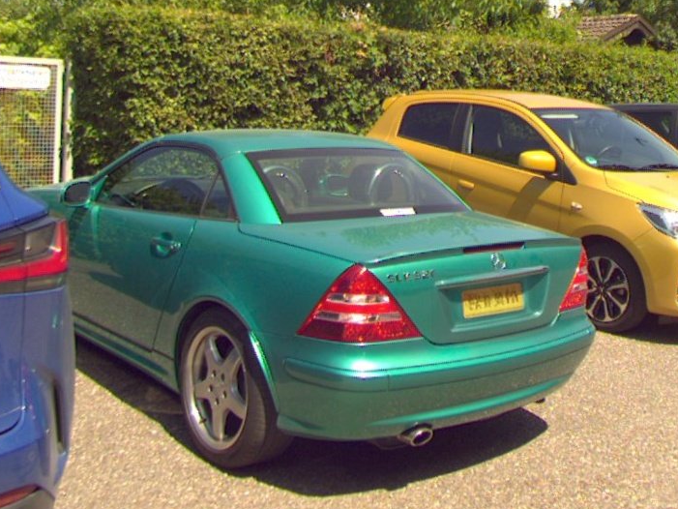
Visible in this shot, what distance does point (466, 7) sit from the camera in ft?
51.7

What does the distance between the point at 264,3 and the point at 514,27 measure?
16.1 feet

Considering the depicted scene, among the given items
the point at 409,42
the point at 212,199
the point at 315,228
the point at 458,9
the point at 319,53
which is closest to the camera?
the point at 315,228

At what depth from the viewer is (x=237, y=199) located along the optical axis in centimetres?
417

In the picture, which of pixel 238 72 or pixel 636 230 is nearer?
pixel 636 230

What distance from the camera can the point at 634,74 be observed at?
14.7 meters

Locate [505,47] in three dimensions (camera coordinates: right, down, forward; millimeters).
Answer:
(2254, -2668, 12746)

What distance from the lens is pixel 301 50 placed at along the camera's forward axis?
1080 centimetres

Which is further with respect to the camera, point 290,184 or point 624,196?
point 624,196

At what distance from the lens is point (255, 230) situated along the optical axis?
3969 millimetres

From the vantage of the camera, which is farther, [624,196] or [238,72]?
[238,72]

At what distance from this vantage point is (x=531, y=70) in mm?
13298

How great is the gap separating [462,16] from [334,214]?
10058 mm

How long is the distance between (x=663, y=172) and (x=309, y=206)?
11.8 ft

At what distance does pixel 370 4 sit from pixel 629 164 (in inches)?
302

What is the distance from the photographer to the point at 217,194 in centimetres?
421

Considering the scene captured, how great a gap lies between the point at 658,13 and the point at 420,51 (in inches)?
509

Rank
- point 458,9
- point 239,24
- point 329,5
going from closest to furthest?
point 239,24 → point 329,5 → point 458,9

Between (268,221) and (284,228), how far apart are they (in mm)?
115

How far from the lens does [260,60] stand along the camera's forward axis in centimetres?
1013

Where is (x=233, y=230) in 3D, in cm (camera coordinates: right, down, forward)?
(-44, -10, 405)

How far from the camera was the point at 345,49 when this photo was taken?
36.0ft

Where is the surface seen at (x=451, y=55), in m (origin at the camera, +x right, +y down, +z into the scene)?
(1.44, -2.44, 12.09)
